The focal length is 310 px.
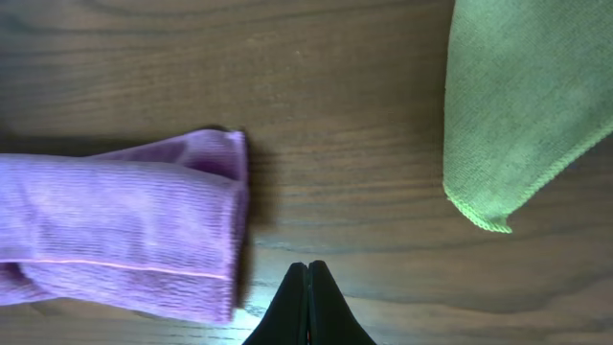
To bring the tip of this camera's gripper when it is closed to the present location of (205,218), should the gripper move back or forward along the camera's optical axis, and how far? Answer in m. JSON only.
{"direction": "forward", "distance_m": 0.084}

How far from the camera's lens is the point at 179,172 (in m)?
0.19

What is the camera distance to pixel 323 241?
189 millimetres

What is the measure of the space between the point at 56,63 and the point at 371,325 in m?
0.29

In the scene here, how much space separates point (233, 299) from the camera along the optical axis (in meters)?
0.20

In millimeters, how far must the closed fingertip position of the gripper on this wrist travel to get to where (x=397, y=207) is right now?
102

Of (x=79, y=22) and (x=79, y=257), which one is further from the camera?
(x=79, y=22)

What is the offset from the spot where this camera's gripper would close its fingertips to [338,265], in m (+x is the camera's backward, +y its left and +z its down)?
(-0.092, -0.021, 0.022)

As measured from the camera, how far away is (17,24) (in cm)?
24.7

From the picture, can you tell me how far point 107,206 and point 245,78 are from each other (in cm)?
11.8

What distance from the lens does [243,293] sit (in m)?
0.20

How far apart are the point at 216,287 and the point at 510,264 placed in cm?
16.9

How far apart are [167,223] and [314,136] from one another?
0.10m

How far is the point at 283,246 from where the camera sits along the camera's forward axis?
0.638ft

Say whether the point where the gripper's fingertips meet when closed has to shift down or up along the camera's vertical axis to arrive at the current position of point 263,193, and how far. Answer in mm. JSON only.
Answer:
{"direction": "up", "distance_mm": 21}

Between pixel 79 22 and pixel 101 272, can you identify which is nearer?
pixel 101 272

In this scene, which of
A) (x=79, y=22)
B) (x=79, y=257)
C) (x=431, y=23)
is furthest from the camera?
(x=79, y=22)

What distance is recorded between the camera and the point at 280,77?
198mm

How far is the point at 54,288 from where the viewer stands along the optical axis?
8.65 inches

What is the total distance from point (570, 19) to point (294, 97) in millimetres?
143

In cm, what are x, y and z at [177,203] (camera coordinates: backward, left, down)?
(-18.1, 7.3, 1.9)

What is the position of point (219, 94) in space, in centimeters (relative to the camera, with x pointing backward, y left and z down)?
(-20.7, 5.6, -5.1)

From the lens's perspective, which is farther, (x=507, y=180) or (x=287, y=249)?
(x=287, y=249)

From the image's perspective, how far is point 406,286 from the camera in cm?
17.8

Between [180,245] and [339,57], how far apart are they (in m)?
0.15

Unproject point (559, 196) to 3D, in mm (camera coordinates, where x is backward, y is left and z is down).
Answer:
(-162, -135, 14)

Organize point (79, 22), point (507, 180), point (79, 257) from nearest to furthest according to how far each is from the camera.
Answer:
point (507, 180) < point (79, 257) < point (79, 22)
